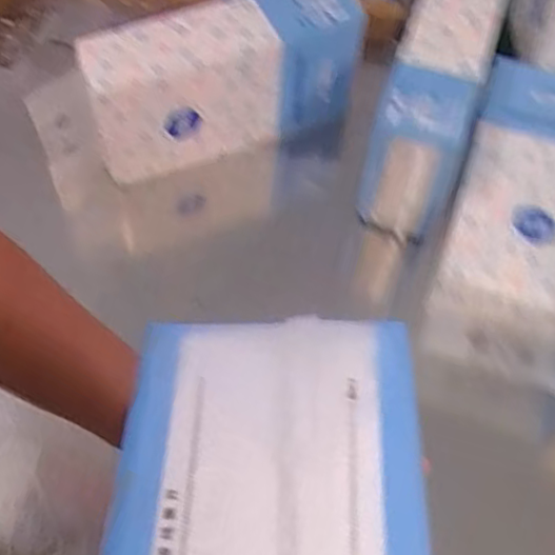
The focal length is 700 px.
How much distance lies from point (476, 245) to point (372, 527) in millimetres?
569

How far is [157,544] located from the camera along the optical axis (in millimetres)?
184

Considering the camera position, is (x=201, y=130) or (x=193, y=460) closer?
(x=193, y=460)

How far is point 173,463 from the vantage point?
19.9cm

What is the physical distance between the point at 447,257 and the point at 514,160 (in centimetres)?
15.4

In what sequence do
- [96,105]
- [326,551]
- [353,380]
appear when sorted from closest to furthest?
1. [326,551]
2. [353,380]
3. [96,105]

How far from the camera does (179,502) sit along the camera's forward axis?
0.191 m

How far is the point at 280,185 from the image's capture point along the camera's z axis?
90.6cm

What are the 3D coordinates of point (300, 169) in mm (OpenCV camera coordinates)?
(29, -137, 886)

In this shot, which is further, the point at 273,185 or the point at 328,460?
the point at 273,185

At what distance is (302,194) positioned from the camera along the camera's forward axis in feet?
2.958

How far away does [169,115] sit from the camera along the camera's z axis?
0.775 m

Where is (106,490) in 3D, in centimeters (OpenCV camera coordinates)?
(-16.3, 20.3, 66.2)

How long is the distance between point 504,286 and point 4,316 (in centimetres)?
48.3

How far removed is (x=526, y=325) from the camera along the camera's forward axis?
702mm

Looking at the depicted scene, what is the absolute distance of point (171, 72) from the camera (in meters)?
0.739

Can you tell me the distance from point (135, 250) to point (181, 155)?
15.8 centimetres

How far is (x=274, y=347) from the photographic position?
0.222 meters

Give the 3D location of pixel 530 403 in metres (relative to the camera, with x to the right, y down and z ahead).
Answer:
(0.245, 0.123, 0.695)

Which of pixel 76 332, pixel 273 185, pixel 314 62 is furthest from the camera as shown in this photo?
pixel 273 185

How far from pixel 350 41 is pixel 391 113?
0.133m

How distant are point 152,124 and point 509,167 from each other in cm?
39.5

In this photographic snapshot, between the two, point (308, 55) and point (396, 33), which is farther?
point (396, 33)
